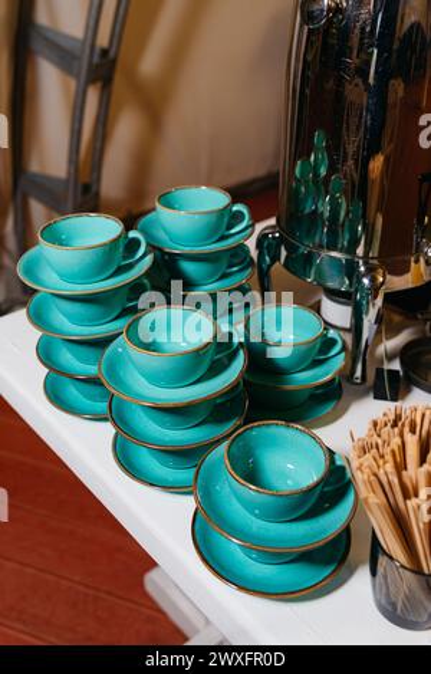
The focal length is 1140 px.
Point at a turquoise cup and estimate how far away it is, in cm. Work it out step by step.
Position in the image: (89, 246)
Endpoints: (40, 245), (145, 246)
Size in the image = √((145 - 40)² + (246 - 245)²) = 105 px
True size ≈ 11.6 cm
Distance from the camera = focal length · true size / size in the image = 1140 · 11.6 / 105 = 125.9 cm
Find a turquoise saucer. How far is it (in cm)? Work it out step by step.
Position in the image: (272, 532)
Endpoints: (196, 500), (351, 520)
Size in the image = √((351 - 196)² + (520 - 500)²) = 156 px
True size ≈ 14.6 cm
Distance from the camera = focal length · true size / size in the image = 1140 · 14.6 / 156 = 106.7 cm
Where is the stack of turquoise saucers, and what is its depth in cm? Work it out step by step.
Position in the image: (82, 302)
Endpoints: (69, 413), (92, 214)
Size in the image = √((92 - 69)² + (413 - 214)²) = 200 px
True size ≈ 22.2 cm
Distance from the camera = focal length · true size / size in the image = 1140 · 22.2 / 200 = 126.5 cm
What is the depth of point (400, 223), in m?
1.286
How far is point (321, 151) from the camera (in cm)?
127.1
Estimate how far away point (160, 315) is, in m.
1.211
